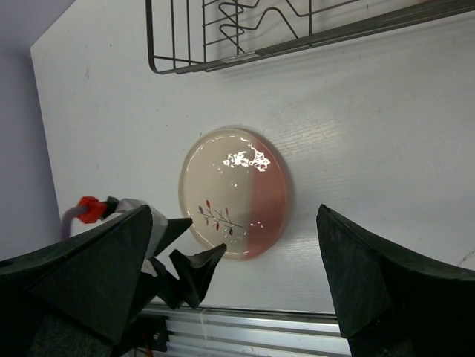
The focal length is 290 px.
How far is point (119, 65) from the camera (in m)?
0.602
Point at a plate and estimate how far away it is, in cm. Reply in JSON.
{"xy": [233, 190], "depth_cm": 47.1}
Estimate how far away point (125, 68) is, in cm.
59.4
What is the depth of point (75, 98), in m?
0.704
